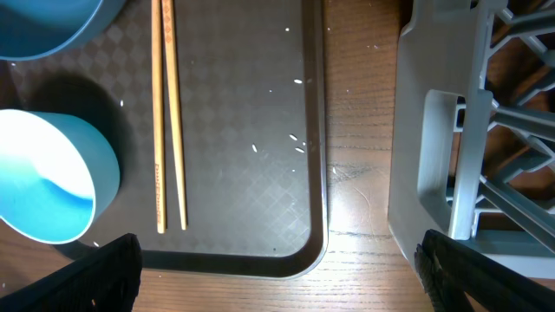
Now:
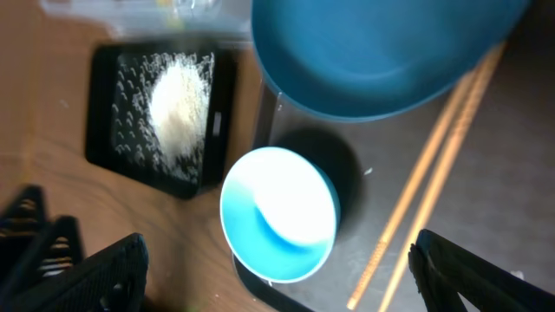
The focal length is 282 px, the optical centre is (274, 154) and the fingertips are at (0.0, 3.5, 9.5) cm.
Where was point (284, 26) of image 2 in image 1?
out of view
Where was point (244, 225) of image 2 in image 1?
[33, 202]
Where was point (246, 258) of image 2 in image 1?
[42, 234]
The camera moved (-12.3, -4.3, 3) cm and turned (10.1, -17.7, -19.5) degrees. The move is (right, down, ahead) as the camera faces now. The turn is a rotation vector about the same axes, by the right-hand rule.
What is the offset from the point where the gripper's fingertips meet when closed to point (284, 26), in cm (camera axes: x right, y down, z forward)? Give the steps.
Match in image 1: out of view, so can't triangulate
Depth by eye ≈ 27.2 cm
Right of the camera = (x − centre x) × depth / focal length = (284 − 274) × 27.2 / 282 = 1.0 cm
Down from the camera = (y − centre y) × depth / focal length = (26 − 154) × 27.2 / 282 = -12.3 cm
Offset = (right, down, depth) − fingertips = (1.0, -12.3, 27.2) − (0.0, 3.5, 9.5) = (1.0, -15.8, 17.7) cm
Between the fingers? no
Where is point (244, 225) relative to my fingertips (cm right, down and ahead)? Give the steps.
Match in image 1: (33, 202)
Lens distortion: small
With the camera's turn undone = (33, 202) rotated by (-10.1, 17.7, 19.5) degrees = (142, 183)
Shift in x = 142 − 244 = -102 px
Pixels from centre = 142 − 274 = -132 px
Depth = (focal length × move right − pixels from centre × move ahead) / shift = (282 × (-12.3) − (-132) × 3) / (-102) = (-3468.6 − (-396)) / (-102) = -3072.6 / (-102) = 30.1 cm
Right of the camera = (x − centre x) × depth / focal length = (244 − 274) × 30.1 / 282 = -3.2 cm
Down from the camera = (y − centre y) × depth / focal length = (225 − 154) × 30.1 / 282 = 7.6 cm
Offset = (right, down, depth) − fingertips = (-3.2, 7.6, 30.1) − (0.0, 3.5, 9.5) = (-3.2, 4.1, 20.6) cm
Between the fingers? no
